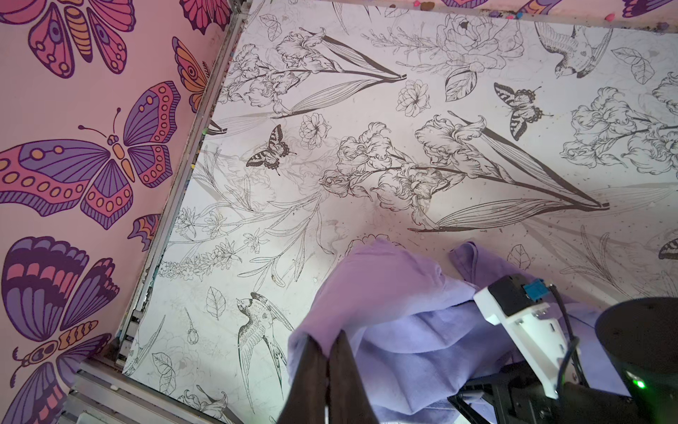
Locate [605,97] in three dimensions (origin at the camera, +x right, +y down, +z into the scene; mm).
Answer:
(421, -156, 361)

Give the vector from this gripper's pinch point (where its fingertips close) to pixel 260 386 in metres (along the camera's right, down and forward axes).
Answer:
(-0.101, 0.197, 0.257)

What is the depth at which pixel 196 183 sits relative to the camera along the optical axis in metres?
0.430

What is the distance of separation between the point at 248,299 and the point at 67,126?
327 mm

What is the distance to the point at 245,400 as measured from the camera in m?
0.351

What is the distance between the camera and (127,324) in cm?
42.3

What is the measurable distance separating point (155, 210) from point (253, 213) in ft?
0.709

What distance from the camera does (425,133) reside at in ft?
1.281

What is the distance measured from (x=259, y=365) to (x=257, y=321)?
0.058m

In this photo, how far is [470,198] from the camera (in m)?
0.361

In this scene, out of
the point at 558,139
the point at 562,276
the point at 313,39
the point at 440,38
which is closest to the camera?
the point at 562,276

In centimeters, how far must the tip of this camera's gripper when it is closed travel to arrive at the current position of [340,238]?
28.3

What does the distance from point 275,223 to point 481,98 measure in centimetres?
39.0

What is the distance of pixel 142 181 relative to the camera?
42.8 centimetres

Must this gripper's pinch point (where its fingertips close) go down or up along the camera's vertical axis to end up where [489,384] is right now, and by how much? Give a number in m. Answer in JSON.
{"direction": "down", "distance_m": 0.109}

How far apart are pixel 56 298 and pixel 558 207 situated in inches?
28.70

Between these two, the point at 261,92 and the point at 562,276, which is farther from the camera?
the point at 261,92

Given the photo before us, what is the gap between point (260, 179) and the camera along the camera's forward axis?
16.37 inches

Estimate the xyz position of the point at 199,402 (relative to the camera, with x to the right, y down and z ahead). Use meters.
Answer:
(-0.194, 0.277, 0.359)

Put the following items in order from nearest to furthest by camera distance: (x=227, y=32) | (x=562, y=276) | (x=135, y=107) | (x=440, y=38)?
(x=562, y=276)
(x=135, y=107)
(x=440, y=38)
(x=227, y=32)

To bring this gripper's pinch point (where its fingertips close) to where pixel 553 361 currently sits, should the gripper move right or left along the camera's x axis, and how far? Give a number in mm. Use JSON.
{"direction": "right", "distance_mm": 179}

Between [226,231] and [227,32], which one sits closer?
[226,231]

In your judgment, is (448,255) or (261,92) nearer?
(448,255)

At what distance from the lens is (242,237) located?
400 millimetres

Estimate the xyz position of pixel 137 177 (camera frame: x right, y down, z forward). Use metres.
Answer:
(-0.333, -0.050, 0.417)

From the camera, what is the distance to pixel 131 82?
1.229 ft

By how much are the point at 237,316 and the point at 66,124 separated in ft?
1.102
